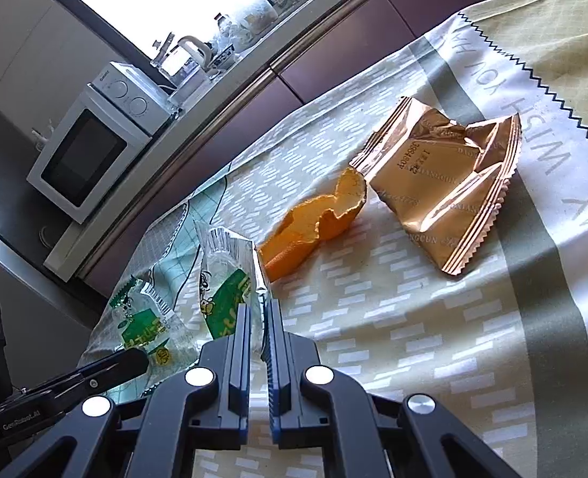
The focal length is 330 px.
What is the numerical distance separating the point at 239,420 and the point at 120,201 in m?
0.74

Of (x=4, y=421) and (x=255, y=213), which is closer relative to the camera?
(x=4, y=421)

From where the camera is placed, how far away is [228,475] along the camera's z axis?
0.453 ft

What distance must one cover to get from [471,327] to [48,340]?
995 mm

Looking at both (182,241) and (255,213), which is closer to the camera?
(255,213)

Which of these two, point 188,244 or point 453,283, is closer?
point 453,283

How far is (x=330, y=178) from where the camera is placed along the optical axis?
24.1 cm

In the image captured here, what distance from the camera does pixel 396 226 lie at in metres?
0.18

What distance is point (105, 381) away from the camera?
0.17 meters

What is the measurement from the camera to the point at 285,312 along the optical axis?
19.7 centimetres

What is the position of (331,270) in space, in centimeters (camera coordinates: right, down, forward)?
(2.2, 1.9, 19.4)

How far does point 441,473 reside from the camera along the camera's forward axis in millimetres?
48

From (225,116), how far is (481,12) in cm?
54.7

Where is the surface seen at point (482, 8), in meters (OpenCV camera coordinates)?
(0.201, -0.228, 0.233)

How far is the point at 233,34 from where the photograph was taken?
100.0 centimetres

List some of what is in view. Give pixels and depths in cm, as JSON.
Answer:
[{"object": "orange peel", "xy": [314, 230], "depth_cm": 21.2}, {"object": "copper foil wrapper", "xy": [448, 182], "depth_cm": 15.7}]

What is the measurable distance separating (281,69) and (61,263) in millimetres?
748

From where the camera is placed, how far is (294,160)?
32.6 cm
